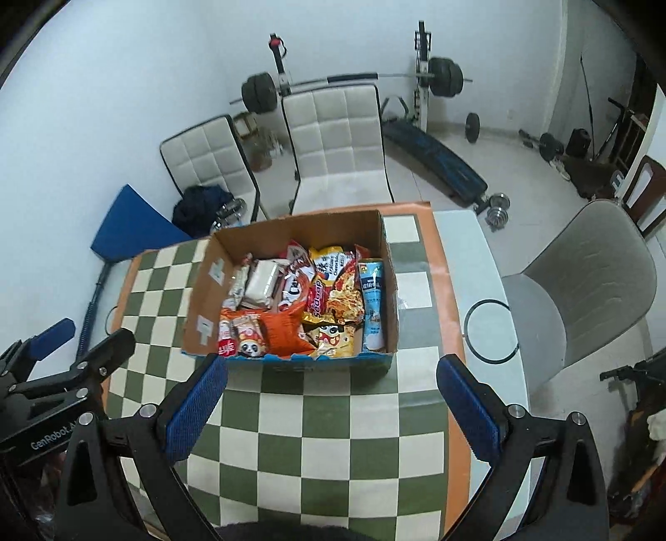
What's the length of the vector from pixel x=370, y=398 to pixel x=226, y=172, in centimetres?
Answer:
110.7
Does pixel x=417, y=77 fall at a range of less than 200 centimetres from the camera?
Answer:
yes
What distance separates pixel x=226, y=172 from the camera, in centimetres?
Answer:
104.5
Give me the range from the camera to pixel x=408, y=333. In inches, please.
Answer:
16.5
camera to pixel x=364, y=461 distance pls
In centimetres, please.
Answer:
32.6
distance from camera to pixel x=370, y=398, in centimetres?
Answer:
37.7
